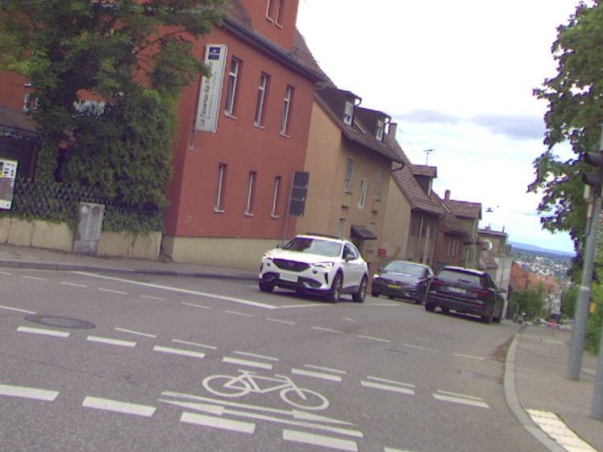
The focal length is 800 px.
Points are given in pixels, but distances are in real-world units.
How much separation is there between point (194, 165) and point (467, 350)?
41.6 ft

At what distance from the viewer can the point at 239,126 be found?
1042 inches

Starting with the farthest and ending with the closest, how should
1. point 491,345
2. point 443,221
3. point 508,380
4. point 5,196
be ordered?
point 443,221 > point 5,196 > point 491,345 > point 508,380

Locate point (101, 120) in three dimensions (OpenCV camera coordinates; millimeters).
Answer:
(-5174, -2615, 19904)

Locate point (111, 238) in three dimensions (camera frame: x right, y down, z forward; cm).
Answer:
(-490, 30, 2006)

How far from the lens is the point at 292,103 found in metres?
30.8

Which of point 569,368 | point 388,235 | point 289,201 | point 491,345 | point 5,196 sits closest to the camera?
point 569,368

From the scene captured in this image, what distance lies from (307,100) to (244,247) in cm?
716

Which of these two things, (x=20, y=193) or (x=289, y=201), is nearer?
(x=20, y=193)

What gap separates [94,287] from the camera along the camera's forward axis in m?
13.2

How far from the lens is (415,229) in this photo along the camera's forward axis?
5512 cm

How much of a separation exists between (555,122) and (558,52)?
21.9 feet

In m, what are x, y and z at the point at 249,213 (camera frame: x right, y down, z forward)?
(-1.94, -0.46, 28.52)

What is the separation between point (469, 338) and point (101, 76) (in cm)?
909

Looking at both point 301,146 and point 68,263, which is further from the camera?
point 301,146

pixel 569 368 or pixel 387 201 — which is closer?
pixel 569 368

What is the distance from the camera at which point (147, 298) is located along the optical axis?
1268cm

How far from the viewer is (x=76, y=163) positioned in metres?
18.8

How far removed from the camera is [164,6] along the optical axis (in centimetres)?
1918

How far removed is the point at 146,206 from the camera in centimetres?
2152

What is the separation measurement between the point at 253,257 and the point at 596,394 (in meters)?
19.8

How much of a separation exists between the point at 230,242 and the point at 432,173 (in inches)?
1400

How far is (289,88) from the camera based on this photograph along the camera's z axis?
30.6 metres
